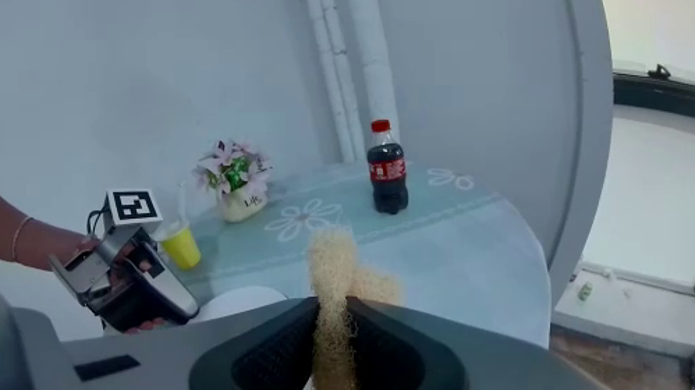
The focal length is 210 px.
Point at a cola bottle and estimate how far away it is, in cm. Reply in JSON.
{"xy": [387, 155], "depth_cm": 32.1}
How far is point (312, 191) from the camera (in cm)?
55.6
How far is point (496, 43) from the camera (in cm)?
43.1
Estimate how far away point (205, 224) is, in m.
0.52
